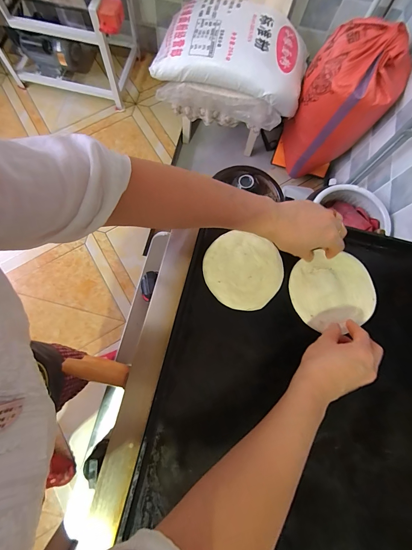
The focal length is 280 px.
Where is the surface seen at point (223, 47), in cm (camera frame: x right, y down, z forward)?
(6.4, -91.4, 107.6)

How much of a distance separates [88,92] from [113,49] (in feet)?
1.119

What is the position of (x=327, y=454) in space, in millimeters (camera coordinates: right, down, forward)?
(168, 251, 425)

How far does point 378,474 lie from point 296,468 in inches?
8.52

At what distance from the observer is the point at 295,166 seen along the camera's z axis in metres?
1.486

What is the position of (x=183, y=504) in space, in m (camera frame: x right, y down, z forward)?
(-0.024, 0.222, 0.286)

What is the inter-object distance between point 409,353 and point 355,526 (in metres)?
0.251

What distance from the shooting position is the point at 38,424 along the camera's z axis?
28.1cm

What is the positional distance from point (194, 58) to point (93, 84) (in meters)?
0.671

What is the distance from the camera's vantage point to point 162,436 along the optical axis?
1.360ft

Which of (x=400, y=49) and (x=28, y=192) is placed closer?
(x=28, y=192)

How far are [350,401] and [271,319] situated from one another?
15.7 cm

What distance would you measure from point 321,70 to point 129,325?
117.8cm

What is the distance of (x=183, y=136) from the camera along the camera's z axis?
1513mm

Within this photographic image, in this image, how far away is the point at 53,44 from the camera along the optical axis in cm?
124.1

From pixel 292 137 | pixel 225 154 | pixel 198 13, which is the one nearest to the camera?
pixel 198 13

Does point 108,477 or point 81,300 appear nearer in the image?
point 108,477

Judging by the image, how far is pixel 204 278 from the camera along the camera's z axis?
453mm

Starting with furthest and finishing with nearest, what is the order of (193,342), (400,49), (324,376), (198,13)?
(198,13) → (400,49) → (193,342) → (324,376)

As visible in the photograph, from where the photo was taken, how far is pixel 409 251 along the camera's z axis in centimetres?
50.6

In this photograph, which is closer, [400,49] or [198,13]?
[400,49]

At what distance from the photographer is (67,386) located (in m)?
0.704

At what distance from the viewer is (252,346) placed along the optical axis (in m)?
0.457
